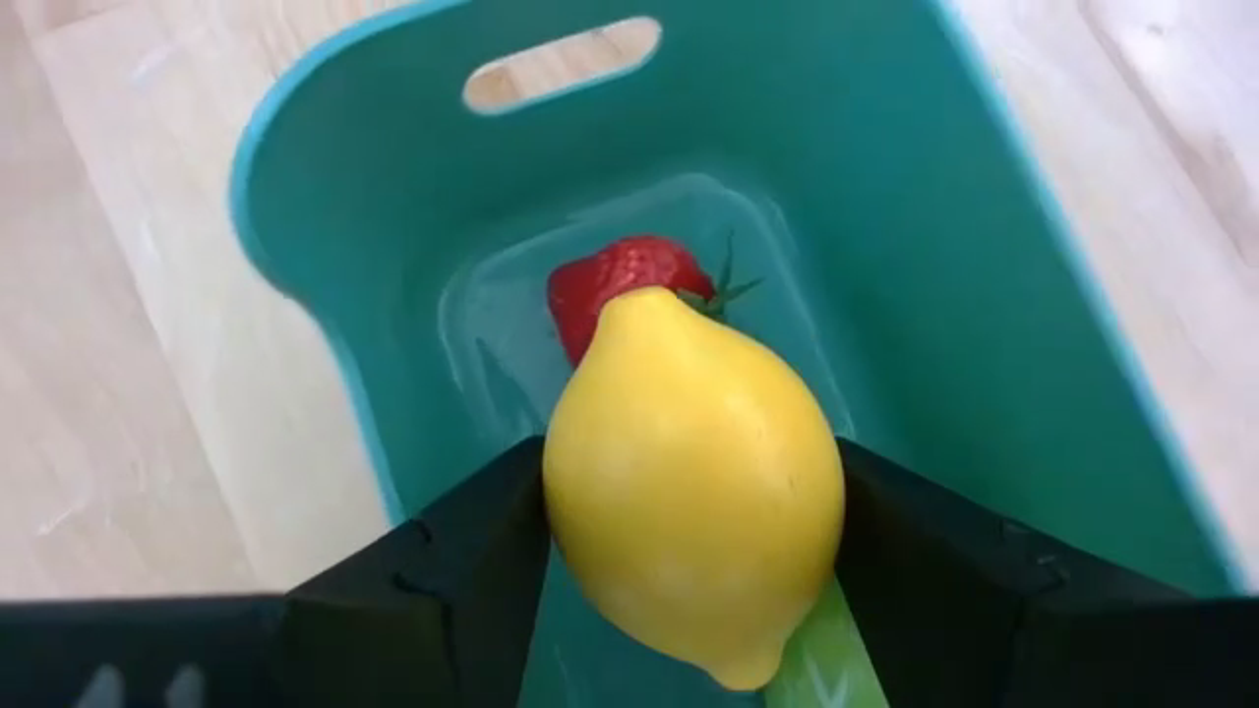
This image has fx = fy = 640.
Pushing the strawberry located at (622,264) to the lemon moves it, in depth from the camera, closer
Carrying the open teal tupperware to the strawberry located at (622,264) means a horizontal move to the right in the frame.
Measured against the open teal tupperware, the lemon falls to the right in the image.
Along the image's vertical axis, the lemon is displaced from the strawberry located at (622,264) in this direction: down.
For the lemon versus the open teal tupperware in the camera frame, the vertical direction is down.
